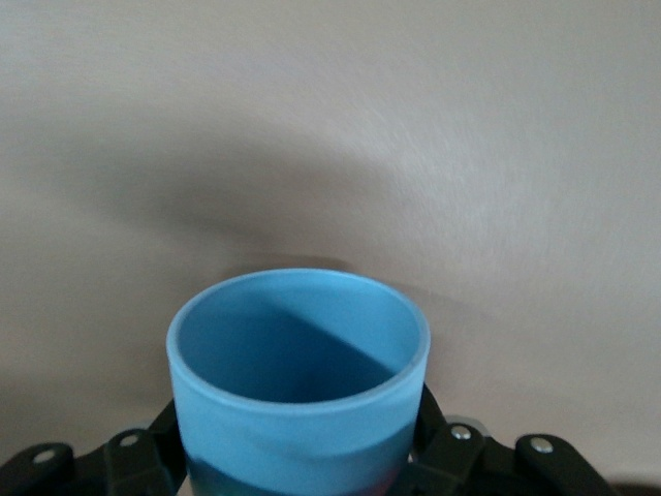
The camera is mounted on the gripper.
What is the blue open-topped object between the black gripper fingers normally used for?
Holding drinks

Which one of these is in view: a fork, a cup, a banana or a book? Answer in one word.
Cup

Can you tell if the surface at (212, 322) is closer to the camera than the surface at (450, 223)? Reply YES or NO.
YES

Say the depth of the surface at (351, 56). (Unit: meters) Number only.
0.152

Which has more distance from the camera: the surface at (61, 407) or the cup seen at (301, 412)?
surface at (61, 407)

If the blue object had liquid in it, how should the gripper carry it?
Keep it upright and steady

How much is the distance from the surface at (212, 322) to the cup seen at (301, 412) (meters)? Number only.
0.055

